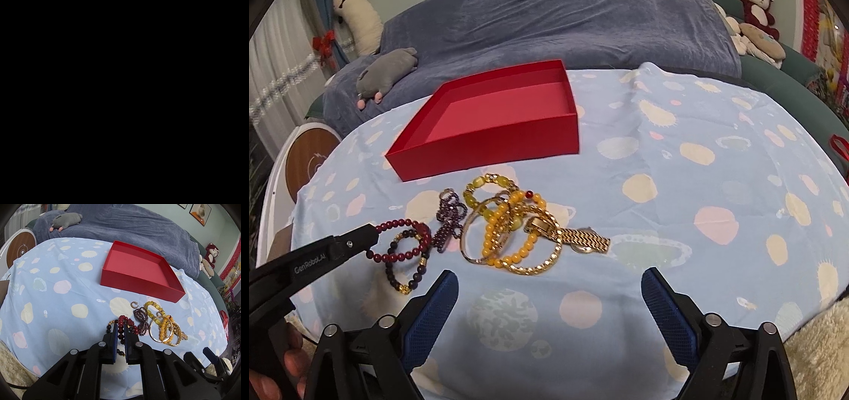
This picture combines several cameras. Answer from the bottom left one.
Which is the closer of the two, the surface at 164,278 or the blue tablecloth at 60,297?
the blue tablecloth at 60,297

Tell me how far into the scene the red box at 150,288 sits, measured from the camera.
22.1 centimeters

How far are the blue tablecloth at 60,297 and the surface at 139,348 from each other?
18.5 centimeters

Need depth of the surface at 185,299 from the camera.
29.3 centimeters

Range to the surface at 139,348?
6.7 centimeters

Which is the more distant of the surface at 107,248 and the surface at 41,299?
the surface at 107,248

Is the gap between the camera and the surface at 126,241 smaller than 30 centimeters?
nope

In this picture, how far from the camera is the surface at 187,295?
30.1 centimeters

